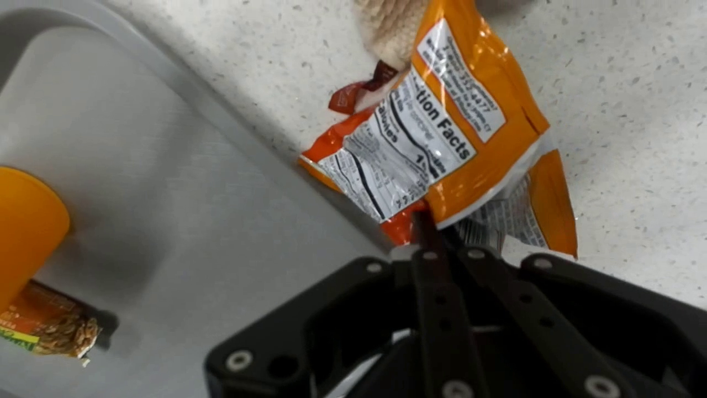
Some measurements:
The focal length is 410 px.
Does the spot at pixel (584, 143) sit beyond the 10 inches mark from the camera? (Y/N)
N
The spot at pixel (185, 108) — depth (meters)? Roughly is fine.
approximately 0.20 meters
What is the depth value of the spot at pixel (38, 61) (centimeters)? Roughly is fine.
approximately 20 centimeters
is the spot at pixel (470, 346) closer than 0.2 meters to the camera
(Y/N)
Y
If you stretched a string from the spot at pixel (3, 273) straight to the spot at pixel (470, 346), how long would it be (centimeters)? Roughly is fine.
approximately 23 centimeters
